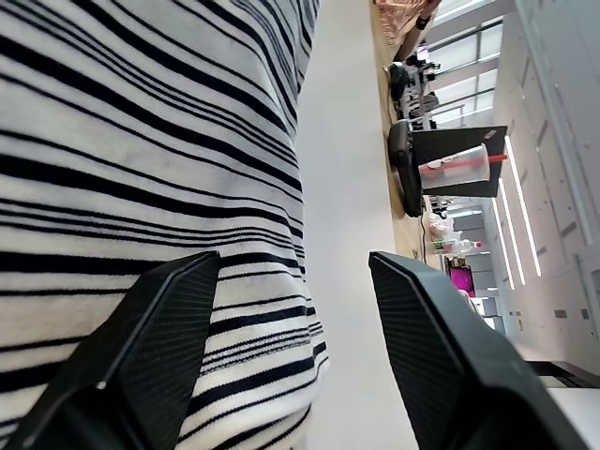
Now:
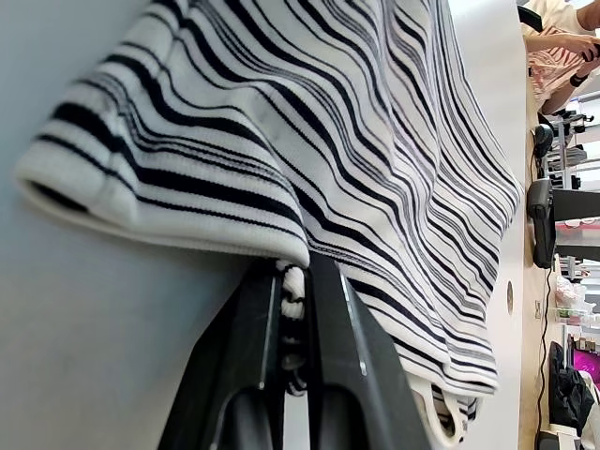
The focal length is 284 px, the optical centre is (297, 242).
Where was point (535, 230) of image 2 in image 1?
[401, 179]
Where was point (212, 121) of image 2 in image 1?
out of view
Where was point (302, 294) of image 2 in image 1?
moved
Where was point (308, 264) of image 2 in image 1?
moved
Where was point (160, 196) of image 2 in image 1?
out of view
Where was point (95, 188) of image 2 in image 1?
out of view
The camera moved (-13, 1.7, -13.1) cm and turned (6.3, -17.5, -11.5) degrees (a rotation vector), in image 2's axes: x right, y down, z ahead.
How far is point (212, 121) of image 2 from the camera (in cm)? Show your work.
In image 1: out of view, so can't triangulate
Depth by eye ≈ 7.4 cm
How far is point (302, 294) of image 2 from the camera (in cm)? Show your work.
In image 1: it moved, so can't triangulate
Depth by eye ≈ 7.1 cm
